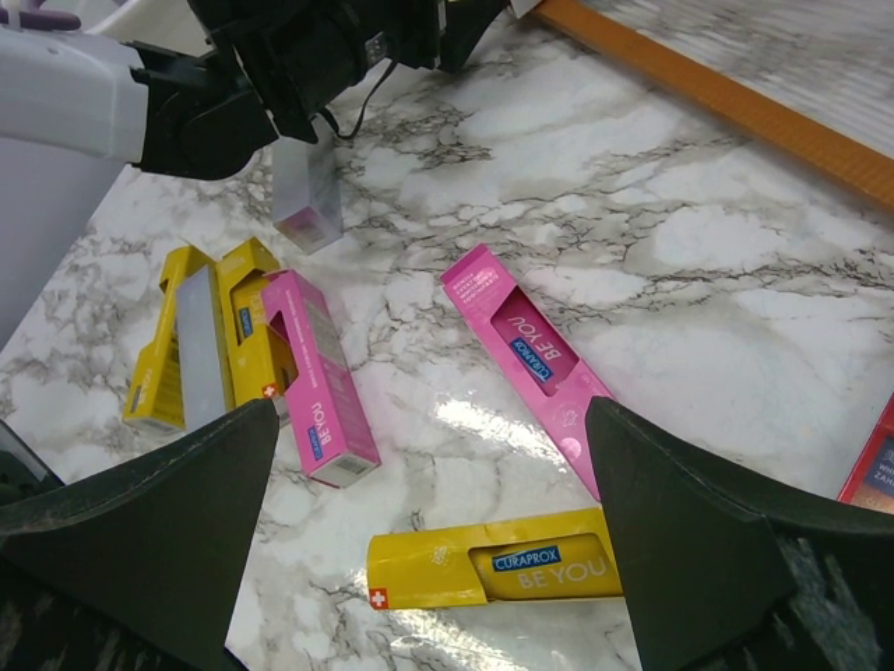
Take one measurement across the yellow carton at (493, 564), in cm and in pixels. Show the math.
Real size ≈ 3.6 cm
Endpoints: (491, 524), (495, 600)
Apparent size = √((495 − 491)² + (600 − 524)²) = 76 px
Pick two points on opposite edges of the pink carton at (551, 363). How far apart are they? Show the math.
Real size ≈ 3.9 cm
Endpoints: (515, 389), (572, 348)
Apparent size = √((572 − 515)² + (389 − 348)²) = 70 px
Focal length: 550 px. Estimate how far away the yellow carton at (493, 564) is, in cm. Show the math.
Distance = focal length × real size ÷ apparent size = 550 × 3.6 ÷ 76 = 26.1 cm
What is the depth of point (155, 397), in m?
0.417
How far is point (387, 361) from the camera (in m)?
0.375
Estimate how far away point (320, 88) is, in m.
0.358
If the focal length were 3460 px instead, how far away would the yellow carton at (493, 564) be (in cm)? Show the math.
Distance = focal length × real size ÷ apparent size = 3460 × 3.6 ÷ 76 = 163.9 cm
